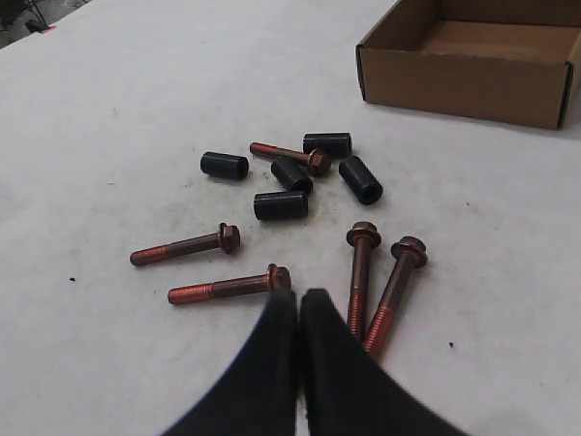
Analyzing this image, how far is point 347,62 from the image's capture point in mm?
436

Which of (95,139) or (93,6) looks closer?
(95,139)

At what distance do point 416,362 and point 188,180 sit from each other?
0.689ft

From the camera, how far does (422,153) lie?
0.327m

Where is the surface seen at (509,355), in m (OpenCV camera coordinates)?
(0.101, 0.063, 0.222)

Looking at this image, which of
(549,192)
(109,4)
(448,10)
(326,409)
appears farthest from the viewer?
(109,4)

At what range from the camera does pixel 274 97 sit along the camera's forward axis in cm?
41.5

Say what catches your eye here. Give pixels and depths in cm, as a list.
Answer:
- cardboard box (461, 80): 33.0 cm

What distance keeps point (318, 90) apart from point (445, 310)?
23.7 centimetres

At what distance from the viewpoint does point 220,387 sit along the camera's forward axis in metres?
0.082

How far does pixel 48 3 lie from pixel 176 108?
8.784ft

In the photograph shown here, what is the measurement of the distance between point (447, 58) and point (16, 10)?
9.630 feet

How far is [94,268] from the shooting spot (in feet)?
1.022

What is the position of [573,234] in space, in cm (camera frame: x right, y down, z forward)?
(15.4, 0.9, 25.9)

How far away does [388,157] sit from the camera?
0.331 m

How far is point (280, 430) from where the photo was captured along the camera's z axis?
0.070m

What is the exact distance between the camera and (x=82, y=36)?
638mm

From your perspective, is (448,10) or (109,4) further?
(109,4)
